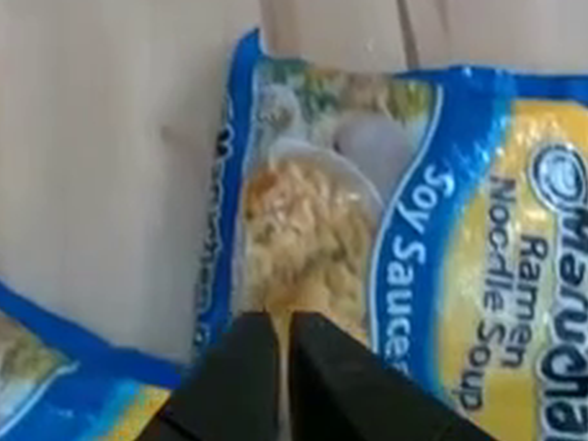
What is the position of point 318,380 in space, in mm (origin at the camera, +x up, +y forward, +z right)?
(-16, 85, 2)

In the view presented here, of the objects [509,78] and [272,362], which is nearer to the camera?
[272,362]

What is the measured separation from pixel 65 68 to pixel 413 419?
0.211m

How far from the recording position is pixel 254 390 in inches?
3.22

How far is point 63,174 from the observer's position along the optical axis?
9.96 inches

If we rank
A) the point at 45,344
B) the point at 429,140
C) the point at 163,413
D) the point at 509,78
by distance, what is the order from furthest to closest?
1. the point at 509,78
2. the point at 429,140
3. the point at 45,344
4. the point at 163,413

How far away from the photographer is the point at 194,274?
0.823ft

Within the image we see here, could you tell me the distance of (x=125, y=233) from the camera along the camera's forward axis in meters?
0.251

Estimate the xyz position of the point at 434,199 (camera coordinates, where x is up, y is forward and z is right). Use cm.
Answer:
(0.6, 23.2, 3.7)

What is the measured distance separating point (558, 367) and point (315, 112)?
3.74 inches

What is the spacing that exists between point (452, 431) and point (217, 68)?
8.05 inches

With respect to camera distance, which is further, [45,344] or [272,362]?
[45,344]

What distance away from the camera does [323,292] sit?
22.4cm

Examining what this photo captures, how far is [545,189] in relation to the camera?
0.795 ft

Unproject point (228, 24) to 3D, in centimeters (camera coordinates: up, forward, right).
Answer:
(6.2, 26.7, -2.1)

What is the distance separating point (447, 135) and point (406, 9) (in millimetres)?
54

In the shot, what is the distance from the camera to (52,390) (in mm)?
210

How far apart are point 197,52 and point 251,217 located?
0.208 feet

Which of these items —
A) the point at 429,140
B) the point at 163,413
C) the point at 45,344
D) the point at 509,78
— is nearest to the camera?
the point at 163,413

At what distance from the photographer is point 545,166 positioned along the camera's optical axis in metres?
0.245

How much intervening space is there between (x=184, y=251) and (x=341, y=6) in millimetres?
93

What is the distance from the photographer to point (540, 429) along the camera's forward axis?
222 millimetres

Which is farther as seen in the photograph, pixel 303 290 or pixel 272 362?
pixel 303 290
